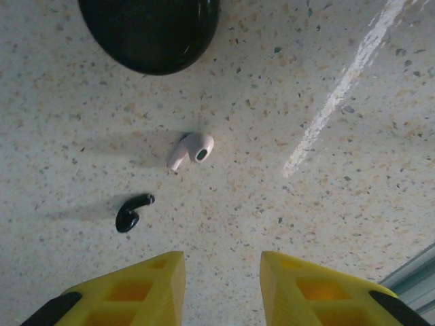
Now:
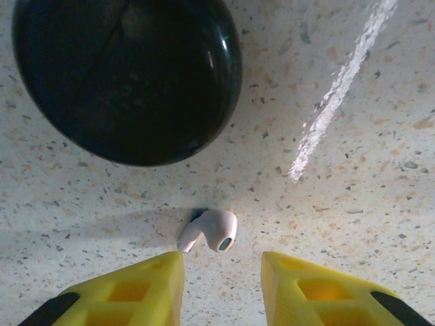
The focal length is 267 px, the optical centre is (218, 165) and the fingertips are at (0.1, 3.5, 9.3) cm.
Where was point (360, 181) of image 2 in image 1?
[310, 120]
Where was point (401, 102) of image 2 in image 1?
[337, 52]
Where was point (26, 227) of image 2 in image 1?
[52, 137]
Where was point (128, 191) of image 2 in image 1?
[134, 110]
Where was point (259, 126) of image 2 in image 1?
[234, 63]
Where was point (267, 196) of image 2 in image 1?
[239, 126]
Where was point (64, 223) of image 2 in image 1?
[81, 136]
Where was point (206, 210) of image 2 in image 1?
[192, 133]
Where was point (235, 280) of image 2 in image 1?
[212, 210]
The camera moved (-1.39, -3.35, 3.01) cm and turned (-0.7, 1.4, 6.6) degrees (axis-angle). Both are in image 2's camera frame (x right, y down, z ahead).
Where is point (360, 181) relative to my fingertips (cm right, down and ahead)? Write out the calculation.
In image 1: (310, 120)
Lens distortion: small
Corrected for the turn = (310, 120) rotated by (0.7, -1.4, -6.6) degrees = (297, 107)
Parallax in y = 107 - 181 = -74 px
Pixels from centre = 107 - 165 = -58 px
Depth = (focal length * move down - pixels from centre * move ahead) / parallax = (267 * (-3.35) - (-58) * 3.01) / (-74) = (-894.45 - (-174.58)) / (-74) = -719.87 / (-74) = 9.7 cm
Right of the camera = (x - centre x) * depth / focal length = (360 - 218) * 9.7 / 267 = 5.2 cm
Down from the camera = (y - centre y) * depth / focal length = (181 - 165) * 9.7 / 267 = 0.6 cm
From the fingertips = (right, down, depth) - fingertips = (5.2, 0.6, 9.7) - (0.1, 3.5, 9.3) = (5.1, -2.9, 0.4) cm
Between the fingers? no
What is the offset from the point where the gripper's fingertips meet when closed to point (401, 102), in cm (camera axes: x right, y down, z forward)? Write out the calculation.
In image 1: (337, 52)
Lens distortion: small
Corrected for the turn = (337, 52) rotated by (0.7, -1.4, -6.6) degrees = (316, 37)
Parallax in x = 316 - 401 = -85 px
Pixels from centre = 316 - 218 = 98 px
Depth = (focal length * move right - pixels from centre * move ahead) / parallax = (267 * (-1.39) - 98 * 3.01) / (-85) = (-371.13 - 294.98) / (-85) = -666.11 / (-85) = 7.8 cm
Right of the camera = (x - centre x) * depth / focal length = (401 - 218) * 7.8 / 267 = 5.3 cm
Down from the camera = (y - centre y) * depth / focal length = (102 - 165) * 7.8 / 267 = -1.8 cm
From the fingertips = (right, down, depth) - fingertips = (5.3, -1.8, 7.8) - (0.1, 3.5, 9.3) = (5.2, -5.3, -1.5) cm
Between the fingers? no
